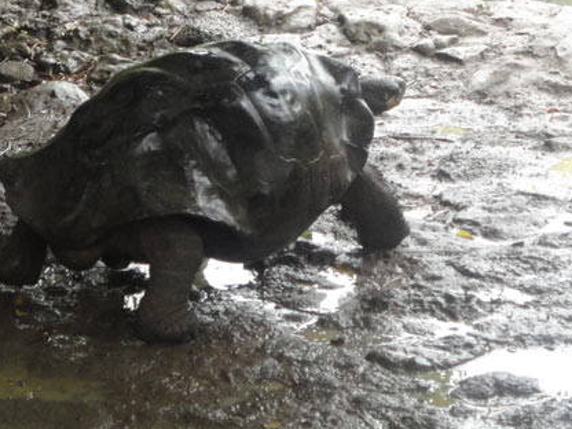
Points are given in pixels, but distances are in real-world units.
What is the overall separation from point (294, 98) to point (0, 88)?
134 inches

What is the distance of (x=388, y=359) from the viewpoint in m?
3.80

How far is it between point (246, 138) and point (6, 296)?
1.12 meters

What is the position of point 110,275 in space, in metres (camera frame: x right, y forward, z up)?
(-0.73, 4.46, -0.25)

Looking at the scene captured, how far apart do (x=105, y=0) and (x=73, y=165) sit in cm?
547

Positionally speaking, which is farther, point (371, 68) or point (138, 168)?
point (371, 68)

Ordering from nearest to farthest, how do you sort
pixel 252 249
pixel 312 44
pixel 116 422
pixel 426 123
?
1. pixel 116 422
2. pixel 252 249
3. pixel 426 123
4. pixel 312 44

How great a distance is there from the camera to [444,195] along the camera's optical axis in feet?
17.6

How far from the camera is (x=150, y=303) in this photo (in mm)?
3796

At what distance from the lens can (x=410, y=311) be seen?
419 centimetres

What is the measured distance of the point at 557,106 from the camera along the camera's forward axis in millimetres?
6769

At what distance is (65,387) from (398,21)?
556 centimetres

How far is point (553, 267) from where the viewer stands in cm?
451

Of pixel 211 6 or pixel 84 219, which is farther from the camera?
pixel 211 6

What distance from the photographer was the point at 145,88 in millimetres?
3946

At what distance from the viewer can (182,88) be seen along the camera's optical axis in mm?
3961

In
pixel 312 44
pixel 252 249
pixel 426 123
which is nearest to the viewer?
pixel 252 249

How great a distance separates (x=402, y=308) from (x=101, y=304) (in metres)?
1.18

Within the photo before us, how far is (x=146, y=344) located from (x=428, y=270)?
4.33 feet

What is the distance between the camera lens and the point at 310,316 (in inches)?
164

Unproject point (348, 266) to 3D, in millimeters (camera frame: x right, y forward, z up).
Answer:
(270, 4615, -220)

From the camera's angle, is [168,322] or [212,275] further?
[212,275]

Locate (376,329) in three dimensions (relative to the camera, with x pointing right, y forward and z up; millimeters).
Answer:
(339, 4053, -429)
